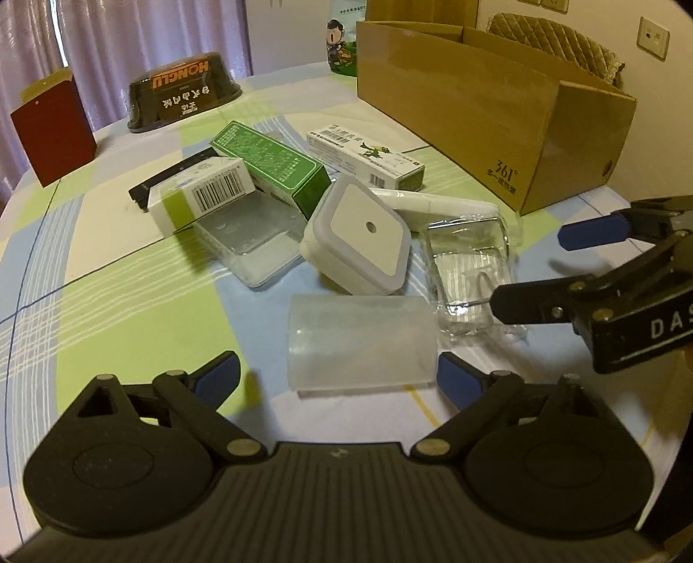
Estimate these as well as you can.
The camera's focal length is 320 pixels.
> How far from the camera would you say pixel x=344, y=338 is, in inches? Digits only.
6.0
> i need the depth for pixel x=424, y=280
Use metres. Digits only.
0.212
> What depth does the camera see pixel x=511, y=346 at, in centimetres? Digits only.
17.6
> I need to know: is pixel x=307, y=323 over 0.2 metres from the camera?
No
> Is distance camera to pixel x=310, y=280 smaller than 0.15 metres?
No
